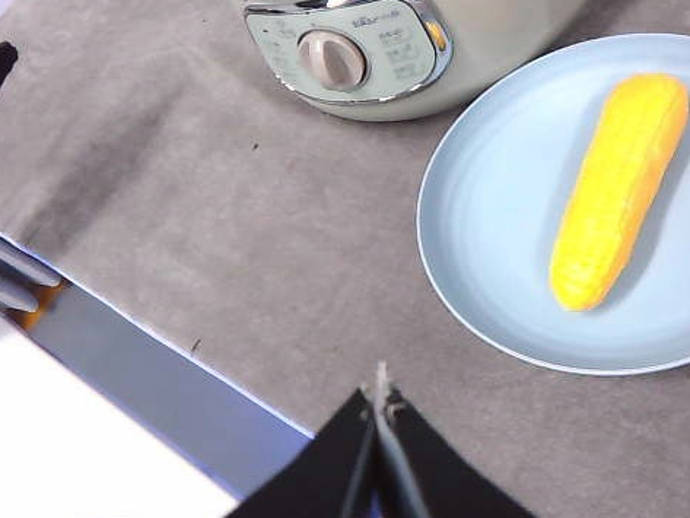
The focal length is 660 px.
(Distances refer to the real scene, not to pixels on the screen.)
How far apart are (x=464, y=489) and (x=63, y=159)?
576 millimetres

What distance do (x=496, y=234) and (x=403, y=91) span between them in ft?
0.322

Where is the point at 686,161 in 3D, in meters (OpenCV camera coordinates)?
(0.178, -0.051, 0.337)

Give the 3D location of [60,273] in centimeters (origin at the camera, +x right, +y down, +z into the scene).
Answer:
(-22.8, 1.2, 54.2)

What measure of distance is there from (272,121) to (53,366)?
0.769 ft

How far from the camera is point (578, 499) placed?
286mm

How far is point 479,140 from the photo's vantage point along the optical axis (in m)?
0.389

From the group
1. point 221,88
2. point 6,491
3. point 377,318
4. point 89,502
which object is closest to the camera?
point 377,318

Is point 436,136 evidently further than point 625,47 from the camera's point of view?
Yes

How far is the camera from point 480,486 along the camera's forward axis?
0.292 feet

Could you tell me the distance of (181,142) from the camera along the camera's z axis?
0.532 meters

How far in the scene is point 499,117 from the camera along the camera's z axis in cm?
38.9

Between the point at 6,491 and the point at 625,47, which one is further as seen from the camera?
the point at 6,491

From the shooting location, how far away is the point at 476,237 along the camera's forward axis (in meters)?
0.368

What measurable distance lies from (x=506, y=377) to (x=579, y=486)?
6.2 cm

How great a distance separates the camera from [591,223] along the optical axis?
0.304 meters

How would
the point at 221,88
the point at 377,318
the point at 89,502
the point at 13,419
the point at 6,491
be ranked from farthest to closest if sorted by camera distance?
1. the point at 221,88
2. the point at 13,419
3. the point at 6,491
4. the point at 89,502
5. the point at 377,318

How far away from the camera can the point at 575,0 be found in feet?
1.241

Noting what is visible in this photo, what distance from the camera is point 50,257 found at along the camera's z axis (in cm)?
53.0

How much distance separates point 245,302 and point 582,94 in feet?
0.788

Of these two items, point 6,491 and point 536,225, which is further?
point 6,491

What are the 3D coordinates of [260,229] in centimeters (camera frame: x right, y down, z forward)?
(-5.7, -2.0, 45.0)

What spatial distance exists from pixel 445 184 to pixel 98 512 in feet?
0.923
